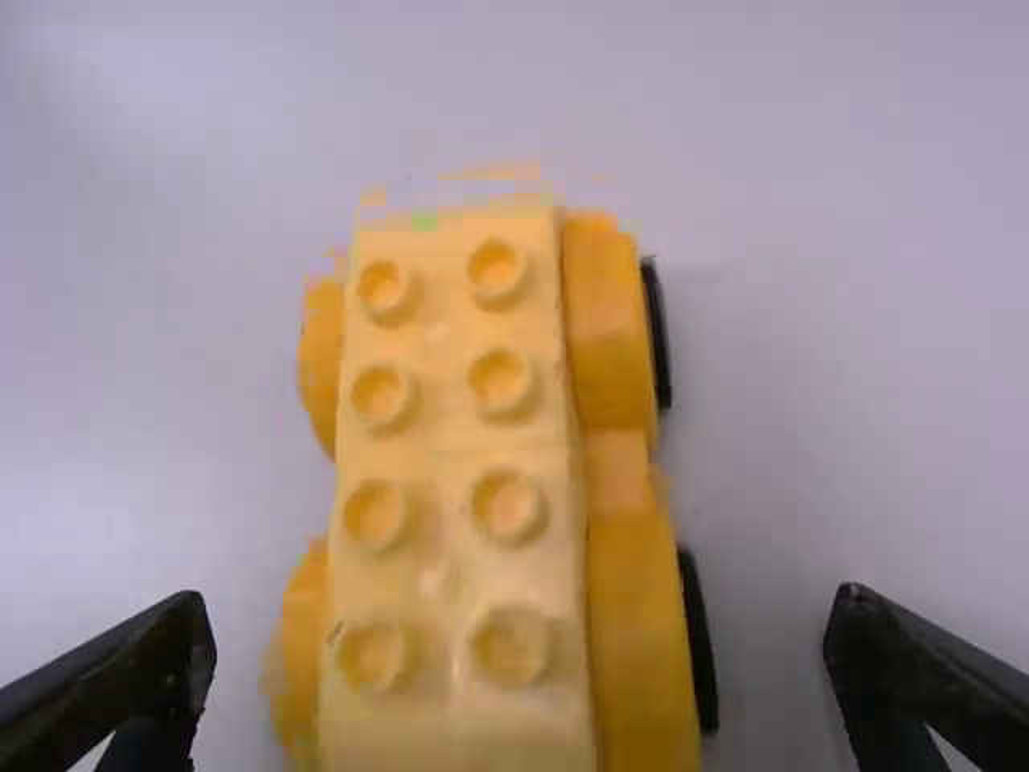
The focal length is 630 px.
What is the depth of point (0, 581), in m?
0.134
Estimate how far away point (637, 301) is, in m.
0.086
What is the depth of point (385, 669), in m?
0.072
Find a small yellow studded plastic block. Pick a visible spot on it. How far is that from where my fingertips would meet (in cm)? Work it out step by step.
Where the fingertips would meet: at (521, 624), depth ~ 9.5 cm
Small yellow studded plastic block: at (455, 668), depth ~ 7.1 cm
Forward = object depth - fingertip depth = 7.1 - 9.5 = -2.4 cm
Right of the fingertips ~ -0.8 cm
Down from the fingertips ~ -0.4 cm
Straight-line distance = sqrt(forward**2 + right**2 + down**2) = sqrt((-2.4)**2 + (-0.8)**2 + (-0.4)**2) = 2.6 cm
